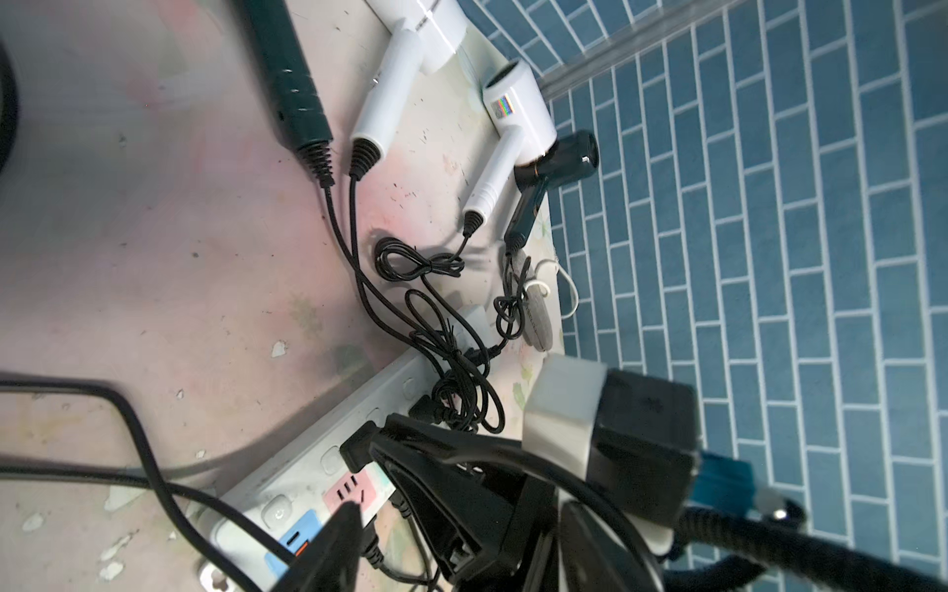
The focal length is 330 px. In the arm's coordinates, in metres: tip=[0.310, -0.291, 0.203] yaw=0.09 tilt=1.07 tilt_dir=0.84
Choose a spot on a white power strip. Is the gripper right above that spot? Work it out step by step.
White power strip: pixel (301, 484)
Going straight down, the gripper lands at: (223, 438)
Offset right in the image ≈ 0.036 m
Offset up in the image ≈ -0.028 m
Image right, in the arm's axes = (cos(yaw), sin(yaw)) = (cos(0.09), sin(0.09)) = (0.996, 0.090)
Image up, in the arm's axes = (-sin(yaw), cos(yaw)) = (-0.090, 0.996)
Move = offset right · image right + offset up · image up = 0.036 · (0.996, 0.090) + (-0.028) · (-0.090, 0.996) = (0.038, -0.025) m
New position = tip + move = (0.310, -0.291) + (0.038, -0.025) = (0.348, -0.316) m
Distance to move = √(0.038² + (-0.025)²) = 0.045 m
Lined up (within 0.02 m)? 0.045 ≥ 0.02, so no
